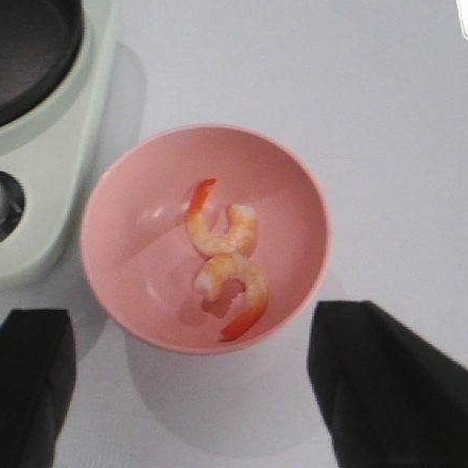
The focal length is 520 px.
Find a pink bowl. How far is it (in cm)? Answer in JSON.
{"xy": [143, 263], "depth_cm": 31.8}
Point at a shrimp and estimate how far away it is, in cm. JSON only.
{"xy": [223, 266], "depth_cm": 31.3}
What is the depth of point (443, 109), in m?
0.377
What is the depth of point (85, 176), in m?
0.323
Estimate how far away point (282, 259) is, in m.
0.300
